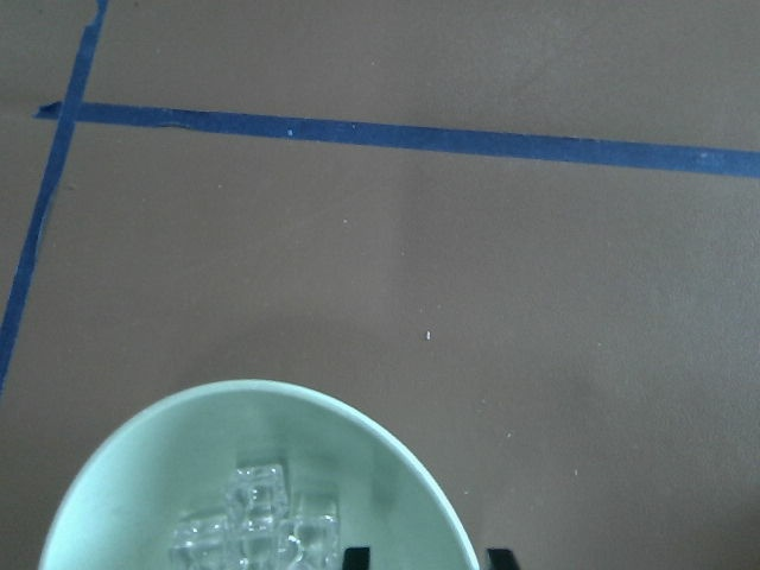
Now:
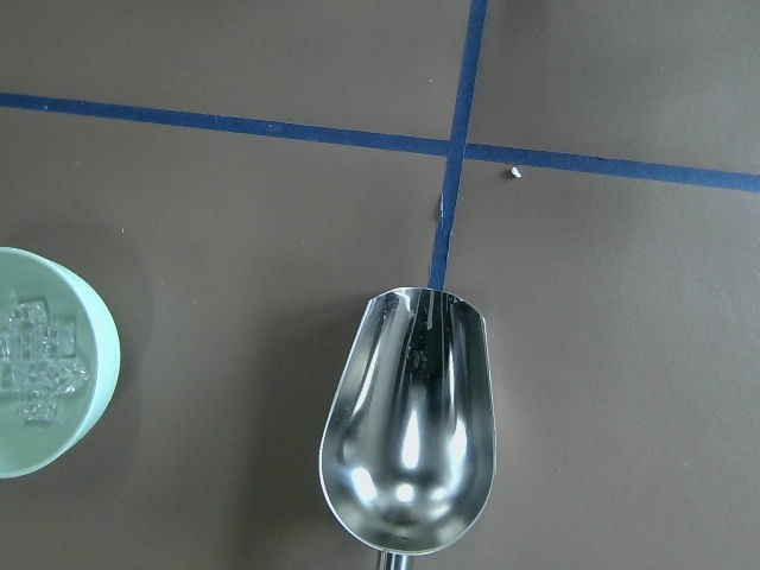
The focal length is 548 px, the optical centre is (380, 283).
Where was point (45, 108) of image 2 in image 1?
[289, 135]
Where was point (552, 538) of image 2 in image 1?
out of view
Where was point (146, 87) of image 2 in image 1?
[466, 98]
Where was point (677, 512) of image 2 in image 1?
out of view
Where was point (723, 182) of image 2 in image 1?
out of view
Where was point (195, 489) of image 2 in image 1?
out of view
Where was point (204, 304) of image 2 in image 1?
[597, 480]
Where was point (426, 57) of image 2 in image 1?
out of view
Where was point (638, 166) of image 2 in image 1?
out of view
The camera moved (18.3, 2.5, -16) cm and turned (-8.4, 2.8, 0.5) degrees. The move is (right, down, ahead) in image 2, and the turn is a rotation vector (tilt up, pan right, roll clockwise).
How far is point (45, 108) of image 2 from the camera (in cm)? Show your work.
Match in image 1: (289, 135)
Lens distortion: small
Without the rotation = (289, 135) rotated by (8.4, -2.8, -0.5) degrees = (254, 44)
Shift in x = 254 - 45 = 209 px
Pixels from centre = 254 - 380 = -126 px
Depth = (focal length * move right - pixels from centre * move ahead) / shift = (548 * 18.3 - (-126) * (-16)) / 209 = (10028.4 - 2016) / 209 = 8012.4 / 209 = 38.3 cm
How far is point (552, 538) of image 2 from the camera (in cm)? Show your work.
Match in image 1: out of view, so can't triangulate
Depth by eye ≈ 33.2 cm
